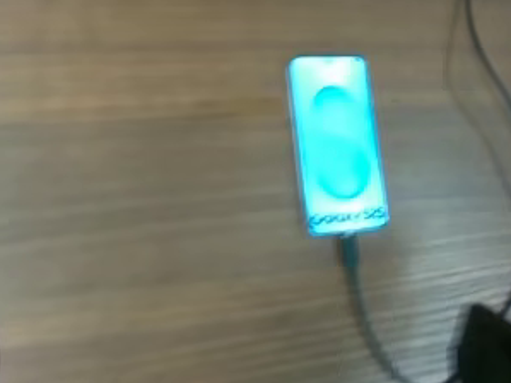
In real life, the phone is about 5.8 in long.
